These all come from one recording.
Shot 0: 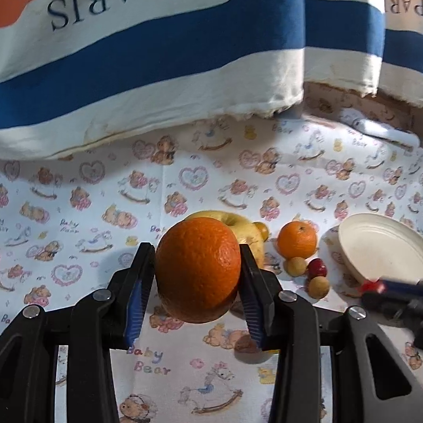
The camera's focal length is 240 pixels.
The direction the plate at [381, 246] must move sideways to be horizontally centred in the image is left.
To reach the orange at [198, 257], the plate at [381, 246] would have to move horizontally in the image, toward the left.
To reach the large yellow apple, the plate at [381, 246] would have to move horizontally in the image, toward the left.
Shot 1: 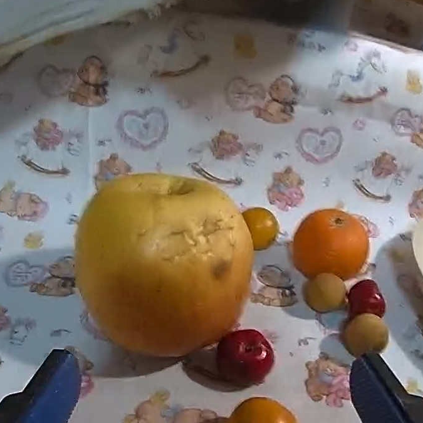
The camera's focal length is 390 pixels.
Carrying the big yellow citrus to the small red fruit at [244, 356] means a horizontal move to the right in the frame.
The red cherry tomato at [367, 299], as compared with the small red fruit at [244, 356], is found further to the right in the image.
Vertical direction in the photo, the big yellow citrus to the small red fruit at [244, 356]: down.
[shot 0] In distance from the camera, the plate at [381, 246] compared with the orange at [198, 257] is farther.
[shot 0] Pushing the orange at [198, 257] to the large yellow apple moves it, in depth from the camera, farther
